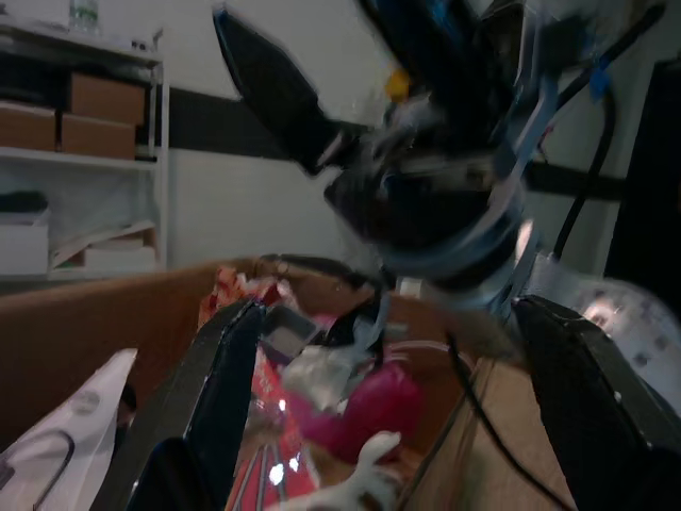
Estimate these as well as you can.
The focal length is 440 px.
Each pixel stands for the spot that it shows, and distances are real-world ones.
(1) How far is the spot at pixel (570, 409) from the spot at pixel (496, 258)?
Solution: 0.124 metres
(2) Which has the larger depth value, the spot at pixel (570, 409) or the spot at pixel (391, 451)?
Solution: the spot at pixel (391, 451)
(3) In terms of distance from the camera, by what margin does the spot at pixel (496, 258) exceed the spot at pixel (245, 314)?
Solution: 0.106 metres
